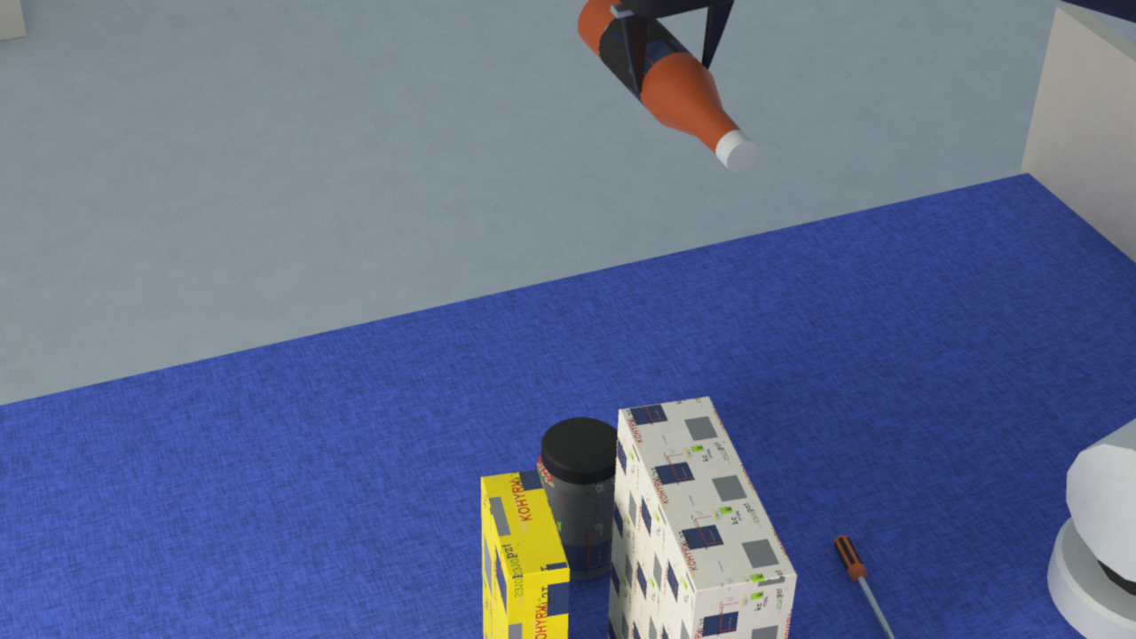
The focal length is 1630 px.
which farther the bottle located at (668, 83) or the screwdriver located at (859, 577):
The bottle
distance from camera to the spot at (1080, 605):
111.9 centimetres
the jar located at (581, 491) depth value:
110.6 centimetres
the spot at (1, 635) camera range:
111.1 centimetres
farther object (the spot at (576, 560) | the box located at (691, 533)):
The spot at (576, 560)
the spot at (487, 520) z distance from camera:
101.2 centimetres
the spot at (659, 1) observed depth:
129.4 centimetres
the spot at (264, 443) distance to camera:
127.3 centimetres
